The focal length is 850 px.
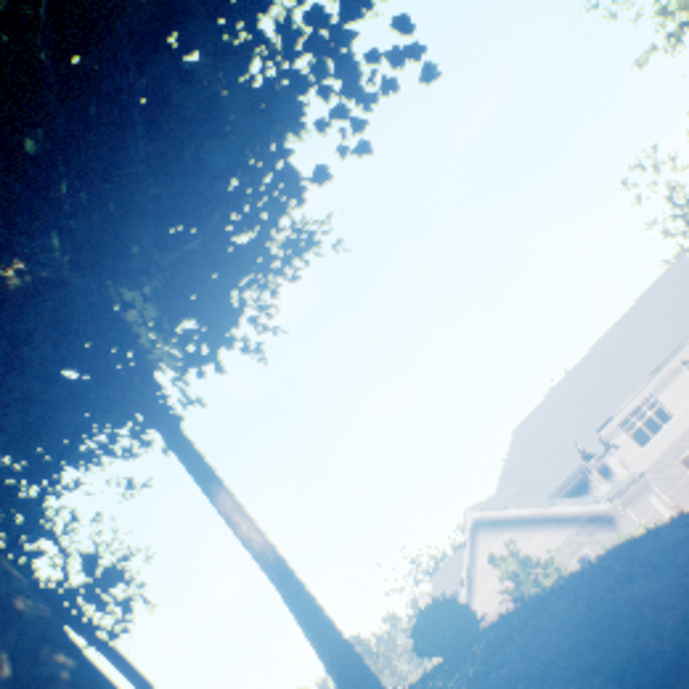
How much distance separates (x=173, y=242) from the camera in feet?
64.3

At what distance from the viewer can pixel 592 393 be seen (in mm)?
49997

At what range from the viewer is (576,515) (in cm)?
3846

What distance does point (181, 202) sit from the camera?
59.3 feet

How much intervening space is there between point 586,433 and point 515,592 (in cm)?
1600

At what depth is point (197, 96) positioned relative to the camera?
14.2 meters

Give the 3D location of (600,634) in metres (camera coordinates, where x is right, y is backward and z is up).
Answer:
(3.22, -10.16, -3.64)

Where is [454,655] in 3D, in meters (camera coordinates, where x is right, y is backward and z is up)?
(2.20, -16.22, -6.15)

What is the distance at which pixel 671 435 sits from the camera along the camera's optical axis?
150 feet

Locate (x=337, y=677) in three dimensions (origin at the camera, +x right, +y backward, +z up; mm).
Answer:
(-98, -17695, -7088)

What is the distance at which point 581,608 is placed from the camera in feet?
37.3

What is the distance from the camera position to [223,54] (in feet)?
58.6

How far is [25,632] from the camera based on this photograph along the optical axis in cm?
1516
